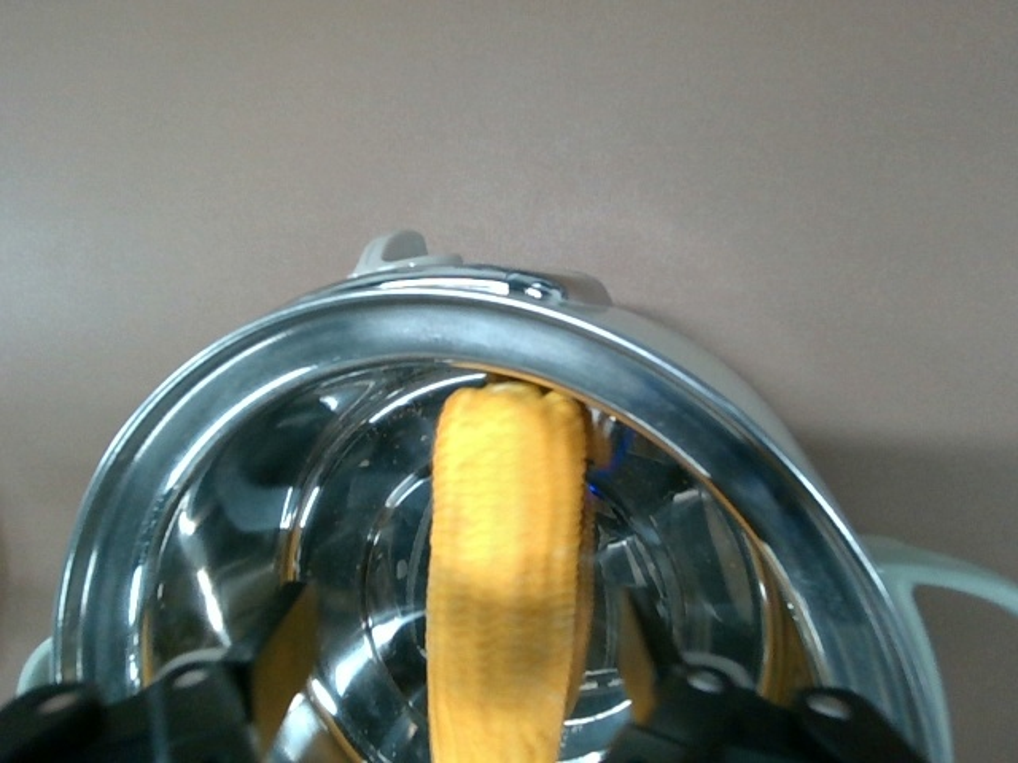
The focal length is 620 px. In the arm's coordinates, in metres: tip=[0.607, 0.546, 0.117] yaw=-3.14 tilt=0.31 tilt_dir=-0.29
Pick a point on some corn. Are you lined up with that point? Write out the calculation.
Corn: pixel (511, 573)
Spot straight below the gripper: (477, 602)
Offset right in the image ~ 0.009 m
Offset up in the image ~ 0.009 m
Image right, in the arm's axes = (cos(yaw), sin(yaw)) = (cos(-3.14), sin(-3.14)) = (-1.000, -0.002)
Image up, in the arm's axes = (-sin(yaw), cos(yaw)) = (0.002, -1.000)
Move = offset right * image right + offset up * image up = 0.009 * (-1.000, -0.002) + 0.009 * (0.002, -1.000) = (-0.009, -0.009) m
New position = tip + move = (0.607, 0.546) + (-0.009, -0.009) = (0.598, 0.537) m
Distance to move = sqrt((-0.009)**2 + (-0.009)**2) = 0.013 m
Lined up (within 0.02 m)? 0.013 < 0.02, so yes
